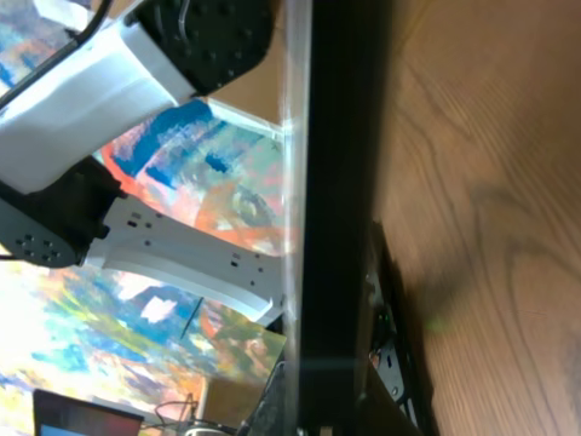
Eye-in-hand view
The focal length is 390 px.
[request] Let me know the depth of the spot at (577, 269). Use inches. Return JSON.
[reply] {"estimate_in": 11.6}
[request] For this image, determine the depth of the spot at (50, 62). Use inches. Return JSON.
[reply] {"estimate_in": 10.4}
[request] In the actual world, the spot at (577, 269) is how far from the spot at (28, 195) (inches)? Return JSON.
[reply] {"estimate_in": 17.1}
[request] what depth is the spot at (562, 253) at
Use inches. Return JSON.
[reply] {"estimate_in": 12.3}
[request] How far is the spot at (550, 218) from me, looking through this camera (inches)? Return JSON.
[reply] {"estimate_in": 13.1}
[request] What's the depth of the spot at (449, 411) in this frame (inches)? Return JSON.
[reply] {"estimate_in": 14.6}
